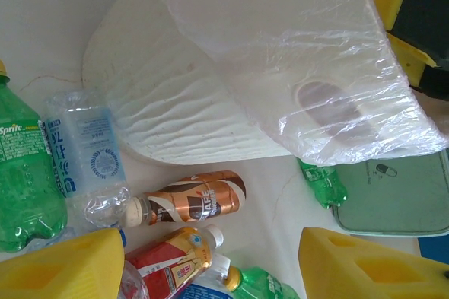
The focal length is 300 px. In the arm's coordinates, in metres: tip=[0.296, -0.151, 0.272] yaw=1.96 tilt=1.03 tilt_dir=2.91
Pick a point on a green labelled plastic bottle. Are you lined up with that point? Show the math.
Green labelled plastic bottle: at (6, 153)
Spot straight below the gripper: (31, 238)
Offset right in the image ≈ -0.030 m
Offset up in the image ≈ 0.062 m
Image right, in the arm's axes = (cos(yaw), sin(yaw)) = (cos(1.96), sin(1.96)) = (-0.379, 0.925)
Image up, in the arm's axes = (-sin(yaw), cos(yaw)) = (-0.925, -0.379)
Move = offset right * image right + offset up * image up = -0.030 * (-0.379, 0.925) + 0.062 * (-0.925, -0.379) = (-0.046, -0.051) m
Goal = tip + move = (0.296, -0.151) + (-0.046, -0.051) = (0.250, -0.202) m
Length of the move = sqrt((-0.046)^2 + (-0.051)^2) = 0.069 m
Lined up (within 0.02 m)? 0.069 >= 0.02, so no
